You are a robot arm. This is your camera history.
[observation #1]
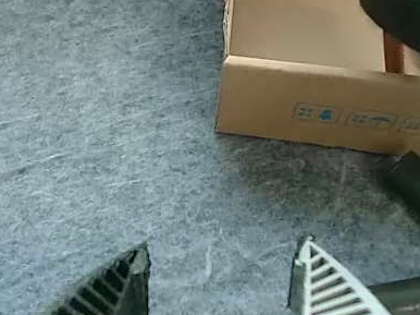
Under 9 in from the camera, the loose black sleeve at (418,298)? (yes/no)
yes
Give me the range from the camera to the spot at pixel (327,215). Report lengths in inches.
approximately 8.5 in
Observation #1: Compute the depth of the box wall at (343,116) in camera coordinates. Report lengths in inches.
approximately 8.4 in
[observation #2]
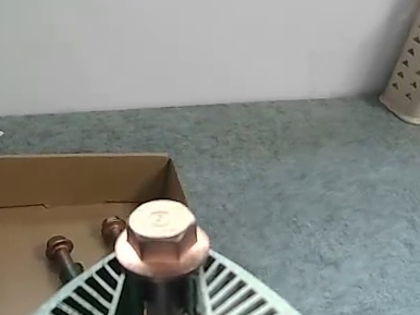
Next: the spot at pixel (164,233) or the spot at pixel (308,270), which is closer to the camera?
the spot at pixel (164,233)
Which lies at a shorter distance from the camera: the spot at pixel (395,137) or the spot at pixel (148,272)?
the spot at pixel (148,272)
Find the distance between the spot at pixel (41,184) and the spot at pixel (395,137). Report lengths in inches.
approximately 16.9 in
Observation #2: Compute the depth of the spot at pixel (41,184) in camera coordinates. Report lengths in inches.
approximately 15.2 in
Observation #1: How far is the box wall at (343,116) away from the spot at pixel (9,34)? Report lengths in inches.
approximately 7.0 in
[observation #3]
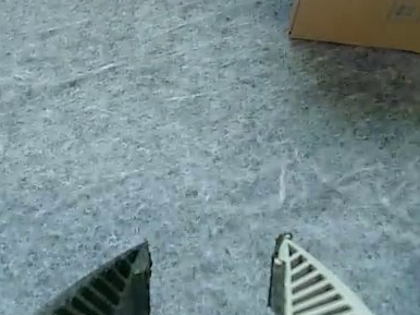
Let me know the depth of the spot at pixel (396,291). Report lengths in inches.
approximately 6.8 in
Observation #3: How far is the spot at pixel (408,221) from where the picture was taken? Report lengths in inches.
approximately 7.1 in
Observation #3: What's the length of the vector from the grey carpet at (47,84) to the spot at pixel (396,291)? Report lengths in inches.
approximately 6.1 in
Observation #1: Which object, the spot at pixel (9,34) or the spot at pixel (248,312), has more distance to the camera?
the spot at pixel (9,34)
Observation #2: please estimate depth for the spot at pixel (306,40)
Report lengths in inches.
approximately 23.5 in
